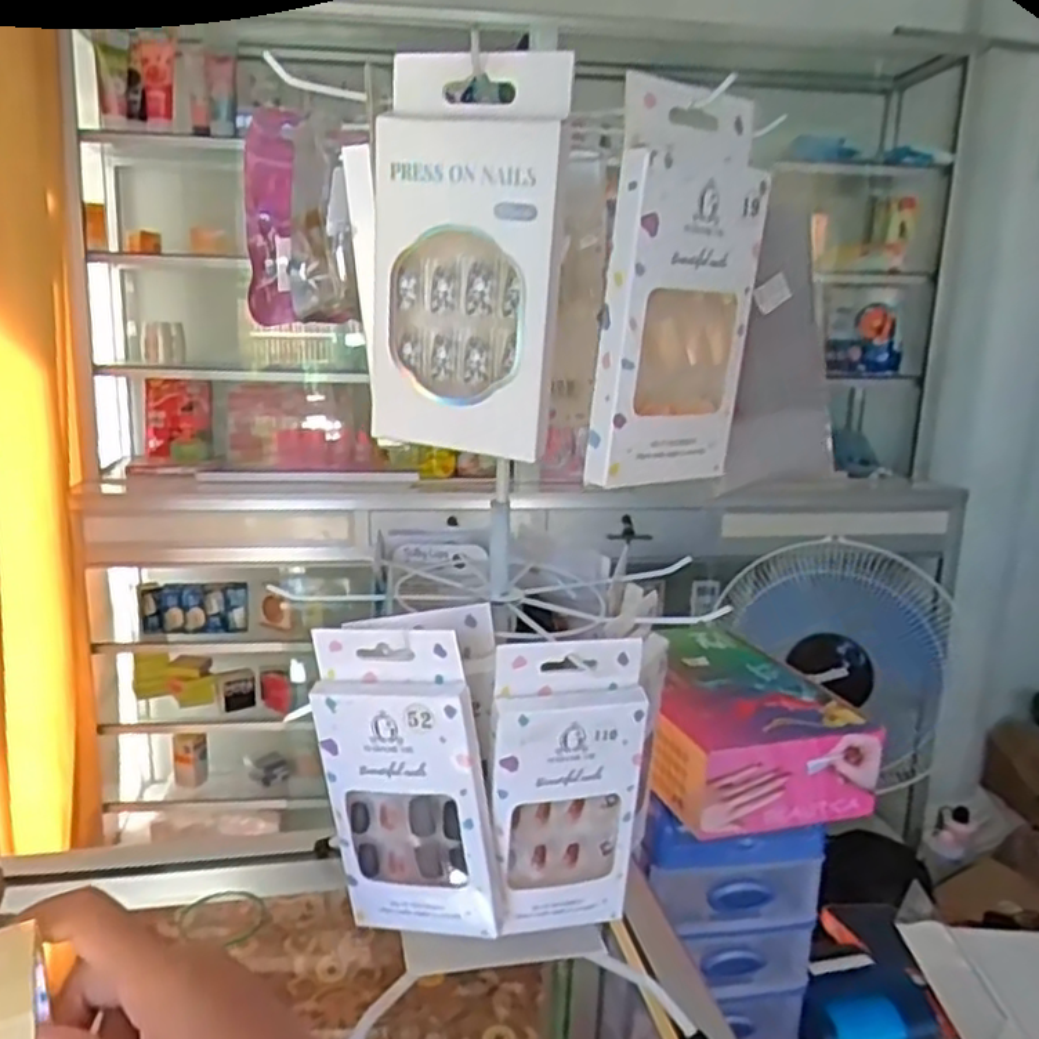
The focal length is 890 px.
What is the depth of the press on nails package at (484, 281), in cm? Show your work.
Endpoints: (477, 49), (445, 449)
True size ≈ 14.6 cm
Size in the image = sqrt((477 - 445)^2 + (449 - 49)^2) = 401 px
Distance = focal length * true size / size in the image = 890 * 14.6 / 401 = 32.4 cm
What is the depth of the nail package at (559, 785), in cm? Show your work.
Endpoints: (569, 640), (569, 928)
True size ≈ 13.0 cm
Size in the image = 928 - 640 = 288 px
Distance = focal length * true size / size in the image = 890 * 13.0 / 288 = 40.2 cm
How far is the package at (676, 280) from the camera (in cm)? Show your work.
Endpoints: (702, 87), (660, 484)
True size ≈ 15.0 cm
Size in the image = sqrt((702 - 660)^2 + (484 - 87)^2) = 399 px
Distance = focal length * true size / size in the image = 890 * 15.0 / 399 = 33.5 cm
